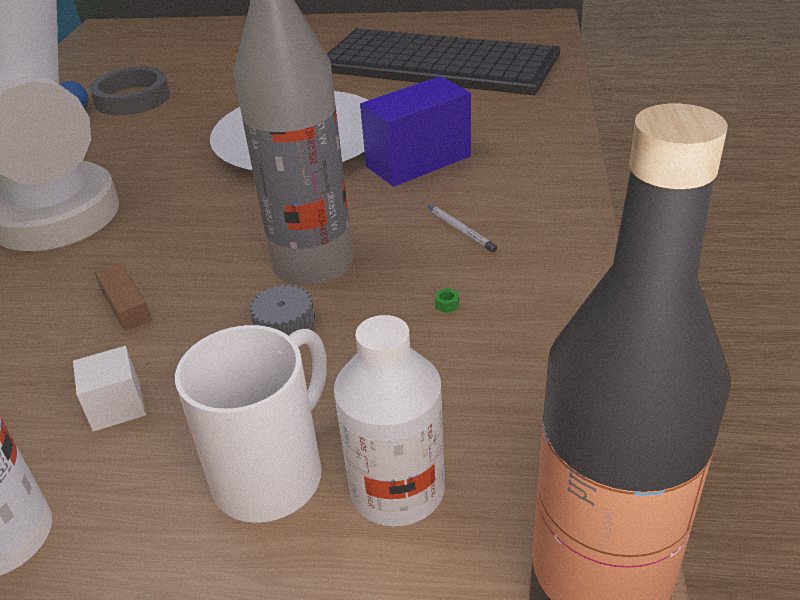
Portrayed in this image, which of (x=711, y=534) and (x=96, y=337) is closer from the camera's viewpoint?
(x=96, y=337)

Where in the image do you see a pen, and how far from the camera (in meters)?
(464, 229), 0.752 meters

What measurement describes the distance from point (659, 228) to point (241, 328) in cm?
30.0

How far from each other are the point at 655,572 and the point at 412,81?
78.1cm

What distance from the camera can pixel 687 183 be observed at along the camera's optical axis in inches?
10.61

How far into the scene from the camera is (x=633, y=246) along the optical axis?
293 millimetres

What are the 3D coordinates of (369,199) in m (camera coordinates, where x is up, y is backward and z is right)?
(0.103, -0.817, -0.031)

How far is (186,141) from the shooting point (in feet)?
3.09

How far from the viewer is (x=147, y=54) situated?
116.6 cm

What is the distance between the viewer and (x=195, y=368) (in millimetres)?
502

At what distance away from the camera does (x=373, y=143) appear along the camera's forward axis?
832 mm

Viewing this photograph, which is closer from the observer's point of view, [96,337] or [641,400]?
[641,400]

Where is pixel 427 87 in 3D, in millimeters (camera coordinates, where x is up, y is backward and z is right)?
(224, -842, 29)

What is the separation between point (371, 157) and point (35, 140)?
32.5 cm

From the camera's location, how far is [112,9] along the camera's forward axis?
50.69 inches

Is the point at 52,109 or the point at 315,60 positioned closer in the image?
the point at 315,60

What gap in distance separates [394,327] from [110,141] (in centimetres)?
64.2

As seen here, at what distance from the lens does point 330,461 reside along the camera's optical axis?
0.55 m
